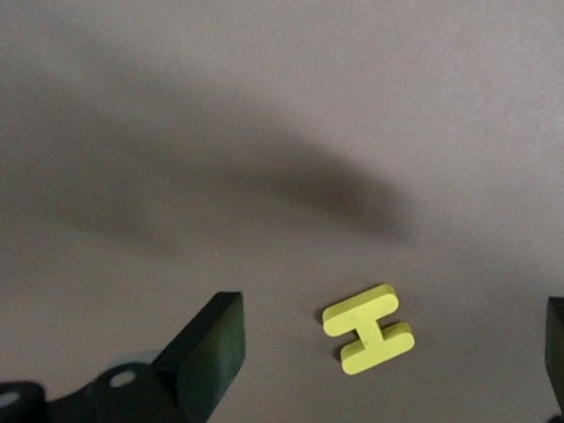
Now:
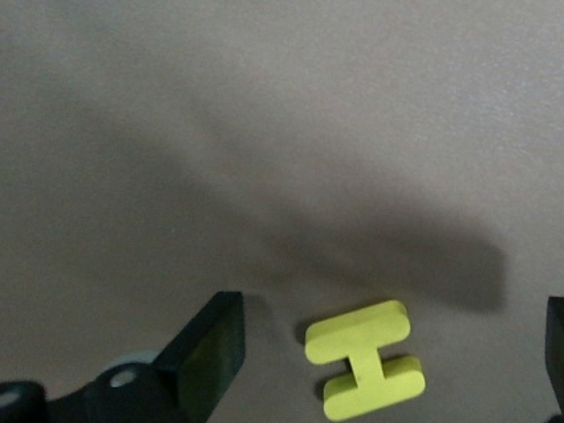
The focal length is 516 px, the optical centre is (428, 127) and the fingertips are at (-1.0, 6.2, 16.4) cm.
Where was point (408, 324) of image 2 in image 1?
[397, 301]
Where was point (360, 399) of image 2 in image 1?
[368, 357]
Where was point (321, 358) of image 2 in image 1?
[335, 332]
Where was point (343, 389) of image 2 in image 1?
[355, 351]
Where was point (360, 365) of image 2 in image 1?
[365, 334]
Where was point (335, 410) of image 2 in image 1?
[350, 366]
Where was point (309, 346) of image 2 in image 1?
[326, 325]
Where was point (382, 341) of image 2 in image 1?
[379, 315]
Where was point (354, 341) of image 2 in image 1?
[359, 317]
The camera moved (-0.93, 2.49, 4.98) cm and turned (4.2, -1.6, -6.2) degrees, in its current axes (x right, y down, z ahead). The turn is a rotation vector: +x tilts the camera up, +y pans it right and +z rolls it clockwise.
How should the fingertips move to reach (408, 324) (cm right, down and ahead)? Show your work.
Same point in image 1: (397, 301)
Lens distortion: small
Without the rotation = (397, 301) rotated by (-4.2, 1.6, 6.2) degrees = (390, 340)
Shift in x = 390 − 408 = -18 px
Pixels from centre = 390 − 428 = -38 px
Depth = (focal length × move right − pixels from centre × move ahead) / shift = (516 × (-0.93) − (-38) × 4.98) / (-18) = (-479.88 − (-189.24)) / (-18) = -290.64 / (-18) = 16.1 cm
Right of the camera = (x − centre x) × depth / focal length = (408 − 428) × 16.1 / 516 = -0.6 cm
Down from the camera = (y − centre y) × depth / focal length = (324 − 127) × 16.1 / 516 = 6.1 cm
Offset = (right, down, depth) − fingertips = (-0.6, 6.1, 16.1) − (-1.0, 6.2, 16.4) = (0.4, -0.1, -0.3) cm
Would closing now pinch that exact spot? yes
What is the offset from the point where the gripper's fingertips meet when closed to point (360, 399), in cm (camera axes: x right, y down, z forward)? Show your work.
Same point in image 1: (368, 357)
Lens distortion: small
Without the rotation = (368, 357) rotated by (-4.2, 1.6, 6.2) degrees = (353, 396)
Shift in x = 353 − 360 = -7 px, too small to triangulate
Depth ≈ 15.5 cm
Right of the camera = (x − centre x) × depth / focal length = (360 − 428) × 15.5 / 516 = -2.0 cm
Down from the camera = (y − centre y) × depth / focal length = (399 − 127) × 15.5 / 516 = 8.2 cm
Offset = (right, down, depth) − fingertips = (-2.0, 8.2, 15.5) − (-1.0, 6.2, 16.4) = (-1.0, 2.0, -0.9) cm
Would closing now pinch that exact spot? no
